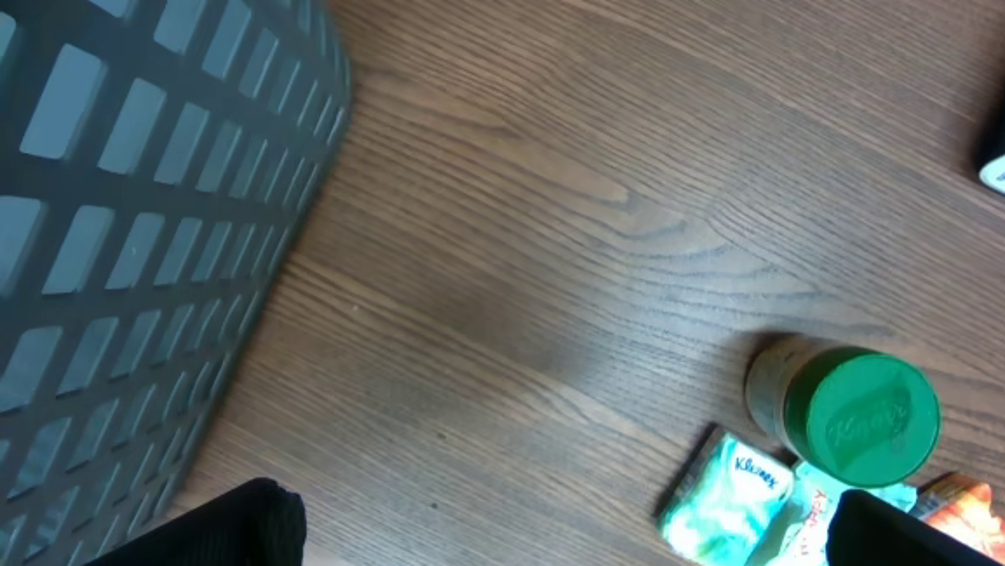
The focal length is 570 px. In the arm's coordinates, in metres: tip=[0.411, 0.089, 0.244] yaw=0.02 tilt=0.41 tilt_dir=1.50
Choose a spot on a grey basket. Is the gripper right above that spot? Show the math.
Grey basket: pixel (176, 96)
Going straight down, the gripper lands at: (540, 350)
Gap right in the picture ≈ -0.107 m
Gap up in the picture ≈ 0.092 m
Picture right, in the arm's axes = (cos(yaw), sin(yaw)) = (cos(0.02), sin(0.02)) = (1.000, 0.020)
Picture up, in the arm's axes = (-sin(yaw), cos(yaw)) = (-0.020, 1.000)
Move = gap right * picture right + gap up * picture up = -0.107 * (1.000, 0.020) + 0.092 * (-0.020, 1.000) = (-0.109, 0.090) m
New position = tip + move = (0.411, 0.089) + (-0.109, 0.090) = (0.302, 0.179) m
Distance to move = sqrt((-0.109)^2 + 0.090^2) = 0.141 m
Lined up (within 0.02 m)? 0.141 >= 0.02, so no
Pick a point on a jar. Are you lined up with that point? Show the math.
Jar: pixel (838, 397)
Going straight down, the gripper lands at: (540, 350)
Gap right in the picture ≈ 0.140 m
Gap up in the picture ≈ -0.012 m
Picture right, in the arm's axes = (cos(yaw), sin(yaw)) = (cos(0.02), sin(0.02)) = (1.000, 0.020)
Picture up, in the arm's axes = (-sin(yaw), cos(yaw)) = (-0.020, 1.000)
Move = gap right * picture right + gap up * picture up = 0.140 * (1.000, 0.020) + (-0.012) * (-0.020, 1.000) = (0.140, -0.009) m
New position = tip + move = (0.411, 0.089) + (0.140, -0.009) = (0.551, 0.080) m
Distance to move = sqrt(0.140^2 + (-0.009)^2) = 0.140 m
Lined up (within 0.02 m)? 0.140 >= 0.02, so no
